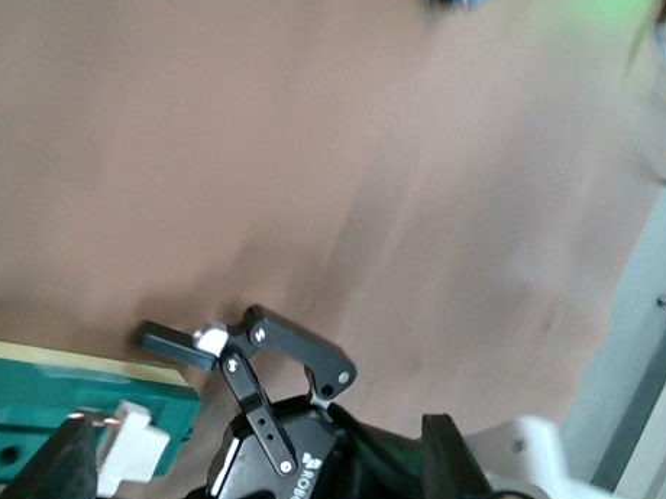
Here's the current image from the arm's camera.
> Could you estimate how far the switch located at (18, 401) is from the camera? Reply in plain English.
The switch located at (18, 401) has a depth from the camera of 19.4 cm.
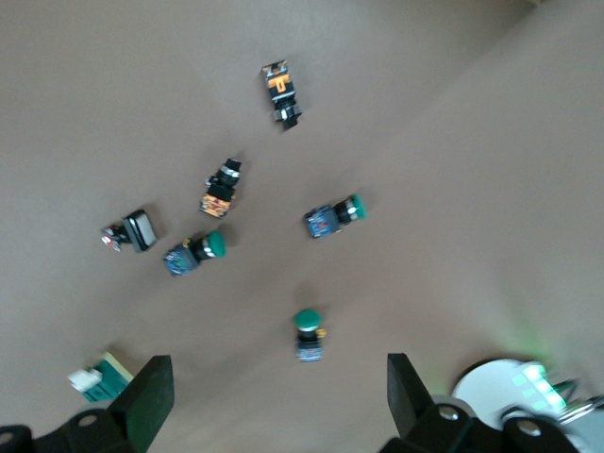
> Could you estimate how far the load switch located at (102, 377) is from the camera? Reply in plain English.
The load switch located at (102, 377) has a depth from the camera of 52.7 cm.
